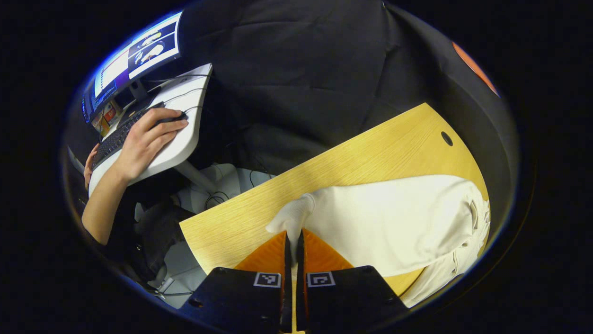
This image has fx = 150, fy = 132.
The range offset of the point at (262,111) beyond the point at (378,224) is 56.7 cm.
